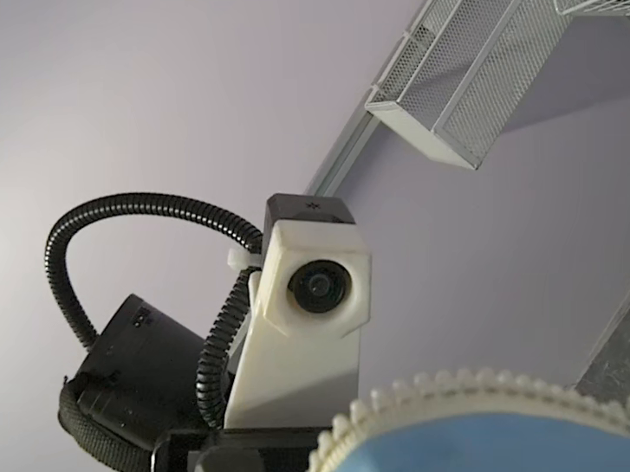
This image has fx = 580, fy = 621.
Q: Checking: how far is the spot at pixel (314, 154) from my camera right now? Round it. Write numbers in words.
A: Sixty-nine centimetres
Q: If I drew a straight line from the spot at pixel (213, 465) to the spot at pixel (175, 176), how long would it be? Round it. Write numbers in words.
A: Fifty-five centimetres
Q: How far into the scene is the spot at pixel (315, 266), counting from the camera? Round it. Write numbers in words.
A: Seventeen centimetres
Q: What's the camera's distance to the spot at pixel (530, 220)? Round it. Write numbers in words.
A: Seventy-two centimetres
